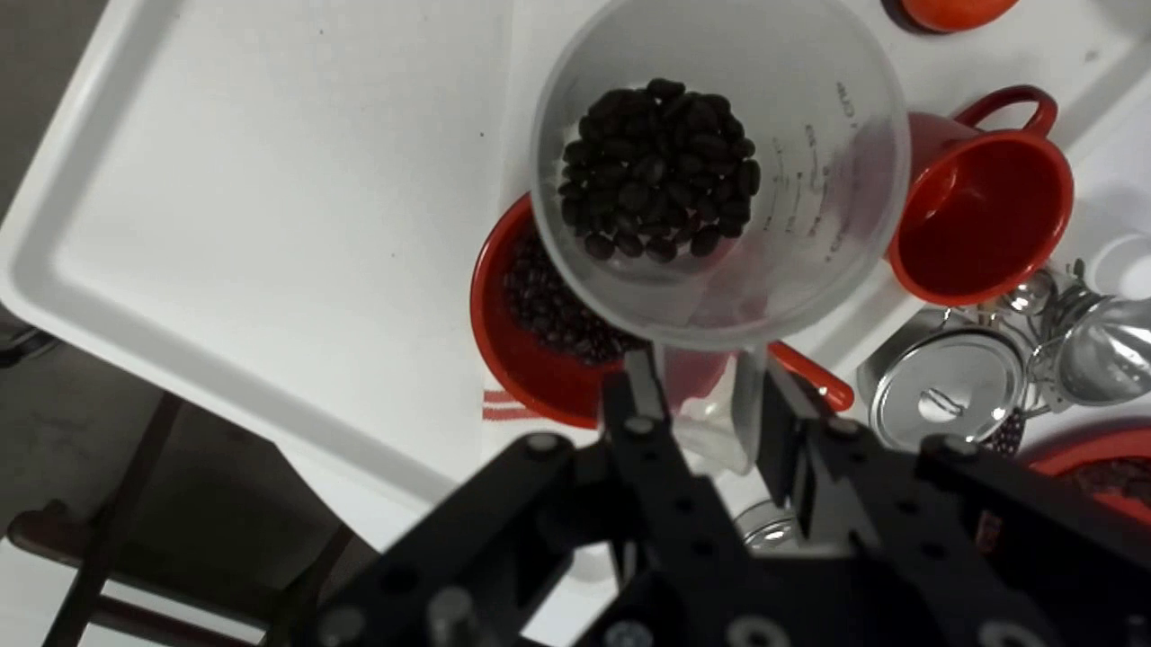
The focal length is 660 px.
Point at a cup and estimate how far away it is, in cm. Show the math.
Position in the image: (993, 185)
Endpoints: (967, 305), (1003, 89)
Size in the image = sqrt((1003 - 967)**2 + (305 - 89)**2) = 219 px
Actual size ~ 12.2 cm
Depth = focal length * actual size / size in the image = 660 * 12.2 / 219 = 36.8 cm
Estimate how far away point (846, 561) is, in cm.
9.5
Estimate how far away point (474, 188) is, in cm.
38.5
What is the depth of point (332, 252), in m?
0.399
